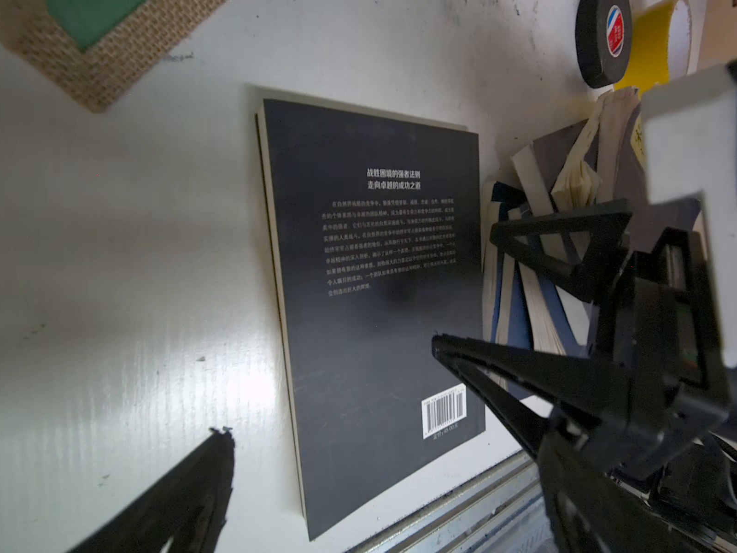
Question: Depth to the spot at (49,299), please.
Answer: 11.9cm

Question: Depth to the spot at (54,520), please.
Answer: 12.7cm

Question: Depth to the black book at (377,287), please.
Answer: 18.2cm

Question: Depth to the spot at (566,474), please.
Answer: 7.8cm

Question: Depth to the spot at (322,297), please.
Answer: 16.5cm

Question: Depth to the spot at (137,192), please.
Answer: 12.8cm

